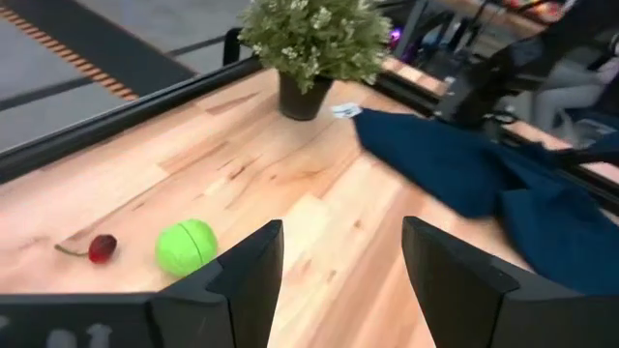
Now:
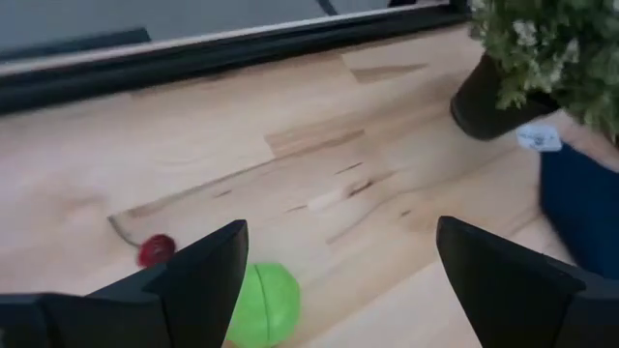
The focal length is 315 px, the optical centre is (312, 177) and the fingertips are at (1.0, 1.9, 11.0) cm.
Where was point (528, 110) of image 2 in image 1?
[317, 89]
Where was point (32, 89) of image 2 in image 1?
out of view
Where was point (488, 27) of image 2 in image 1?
[271, 58]
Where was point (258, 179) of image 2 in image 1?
[162, 190]
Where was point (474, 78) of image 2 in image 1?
[284, 86]
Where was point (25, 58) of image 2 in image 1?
out of view
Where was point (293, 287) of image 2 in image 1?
[211, 232]
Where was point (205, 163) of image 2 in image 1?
[118, 193]
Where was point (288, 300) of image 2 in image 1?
[209, 238]
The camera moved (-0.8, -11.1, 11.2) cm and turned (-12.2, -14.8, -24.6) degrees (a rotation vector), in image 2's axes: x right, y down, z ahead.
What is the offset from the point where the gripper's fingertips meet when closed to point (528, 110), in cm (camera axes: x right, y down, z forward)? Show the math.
Match in image 1: (317, 89)
Lens distortion: small
Corrected for the turn = (317, 89) rotated by (12.2, 14.8, 24.6) degrees = (461, 36)
Parallax in y = 36 - 110 = -74 px
Pixels from centre = 36 - 177 = -141 px
Depth = (focal length * move down - pixels from centre * move ahead) / parallax = (315 * (-11.1) - (-141) * 11.2) / (-74) = (-3496.5 - (-1579.2)) / (-74) = -1917.3 / (-74) = 25.9 cm
Right of the camera ~ 18.0 cm
Down from the camera ~ -5.6 cm
Offset = (right, down, depth) - fingertips = (18.0, -5.6, 25.9) - (1.0, 1.9, 11.0) = (17.0, -7.5, 14.9) cm
Would the fingertips close on that exact spot? no
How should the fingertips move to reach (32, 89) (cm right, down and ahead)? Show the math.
Match in image 1: out of view, so can't triangulate
Depth by eye ~ 21.3 cm
Right of the camera ~ -19.3 cm
Down from the camera ~ -6.0 cm
Offset = (right, down, depth) - fingertips = (-19.3, -6.0, 21.3) - (1.0, 1.9, 11.0) = (-20.3, -7.9, 10.3) cm
Would the fingertips close on that exact spot? no
